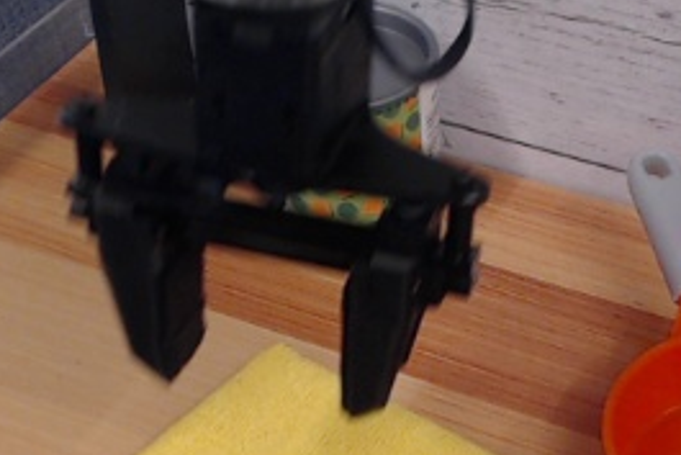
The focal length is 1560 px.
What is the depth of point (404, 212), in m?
0.361
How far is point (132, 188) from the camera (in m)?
0.368
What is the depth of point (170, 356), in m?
0.397
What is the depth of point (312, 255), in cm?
36.9
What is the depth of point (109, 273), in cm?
37.6
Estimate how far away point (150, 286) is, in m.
0.375
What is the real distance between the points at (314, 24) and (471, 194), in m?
0.051
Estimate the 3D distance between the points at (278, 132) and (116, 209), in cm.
4.7
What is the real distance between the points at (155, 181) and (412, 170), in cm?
6.5
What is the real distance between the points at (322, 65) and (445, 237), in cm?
4.9
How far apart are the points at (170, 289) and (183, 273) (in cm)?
0.8
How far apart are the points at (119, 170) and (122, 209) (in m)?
0.010
